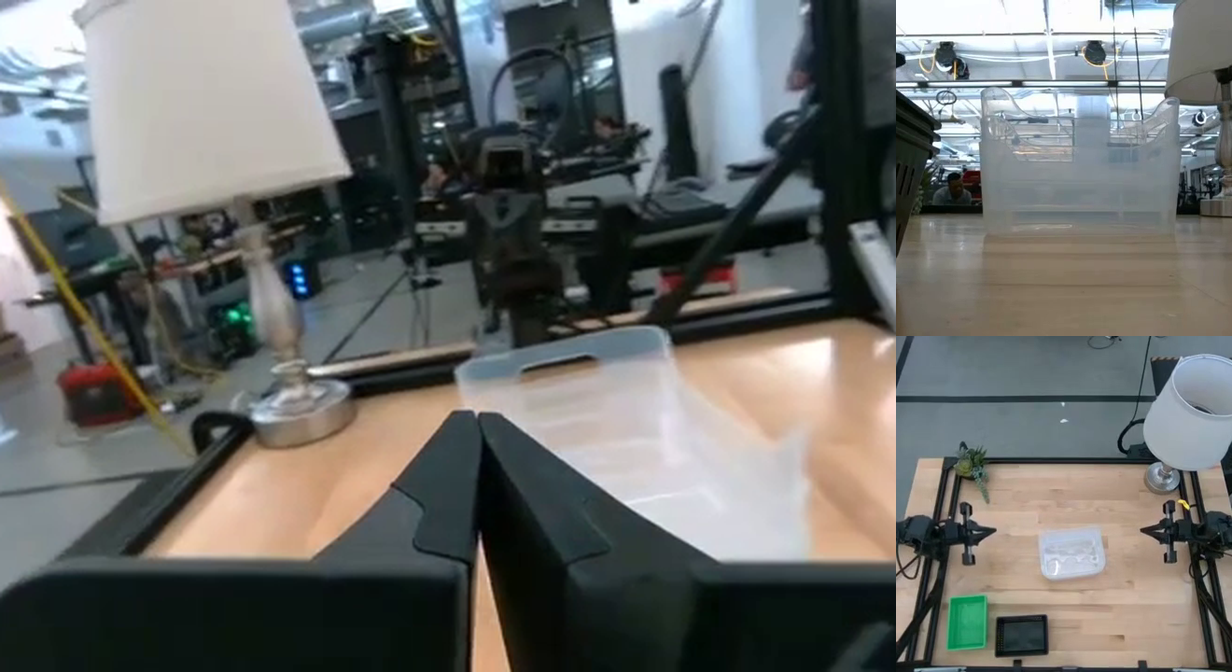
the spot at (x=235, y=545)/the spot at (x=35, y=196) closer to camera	The spot at (x=235, y=545).
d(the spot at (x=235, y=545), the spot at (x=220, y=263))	14.9 feet.
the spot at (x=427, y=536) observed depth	0.2 feet.
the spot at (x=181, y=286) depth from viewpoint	14.9 feet.
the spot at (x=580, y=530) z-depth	0.2 feet.
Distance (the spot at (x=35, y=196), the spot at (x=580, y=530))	19.9 feet.
